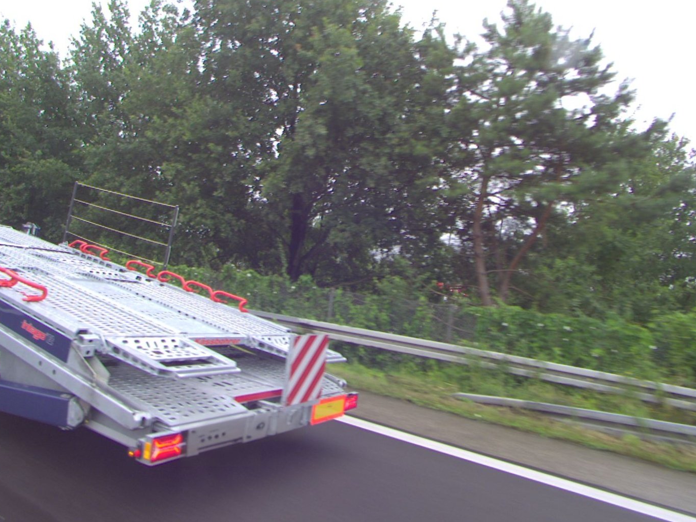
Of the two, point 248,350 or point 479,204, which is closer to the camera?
point 248,350

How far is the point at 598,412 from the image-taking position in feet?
23.0

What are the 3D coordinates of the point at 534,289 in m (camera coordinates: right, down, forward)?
(4.56, 0.70, 12.59)

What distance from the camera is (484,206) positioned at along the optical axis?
538 inches

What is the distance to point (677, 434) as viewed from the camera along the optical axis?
6654 mm

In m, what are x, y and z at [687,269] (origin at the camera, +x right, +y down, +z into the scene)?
(15.06, 0.38, 23.18)

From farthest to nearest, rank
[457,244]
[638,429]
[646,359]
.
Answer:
[457,244] → [646,359] → [638,429]

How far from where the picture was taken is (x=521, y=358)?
28.7 feet

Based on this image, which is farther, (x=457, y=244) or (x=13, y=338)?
(x=457, y=244)

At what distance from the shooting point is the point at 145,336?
331 centimetres

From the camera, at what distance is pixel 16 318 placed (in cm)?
363

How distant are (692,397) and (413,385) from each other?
407 cm

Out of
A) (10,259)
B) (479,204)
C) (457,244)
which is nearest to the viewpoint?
(10,259)

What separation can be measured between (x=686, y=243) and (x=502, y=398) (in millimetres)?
19318

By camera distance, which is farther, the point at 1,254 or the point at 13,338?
the point at 1,254

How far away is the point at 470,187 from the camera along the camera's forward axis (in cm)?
1112

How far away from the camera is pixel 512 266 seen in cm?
1242

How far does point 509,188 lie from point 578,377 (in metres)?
4.76

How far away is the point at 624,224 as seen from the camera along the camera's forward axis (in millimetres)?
10939

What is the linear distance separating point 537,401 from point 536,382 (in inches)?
48.8

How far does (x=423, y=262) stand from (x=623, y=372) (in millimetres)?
7469

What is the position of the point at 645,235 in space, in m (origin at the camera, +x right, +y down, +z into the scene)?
(10.02, -0.83, 17.58)

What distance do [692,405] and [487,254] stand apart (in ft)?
25.0
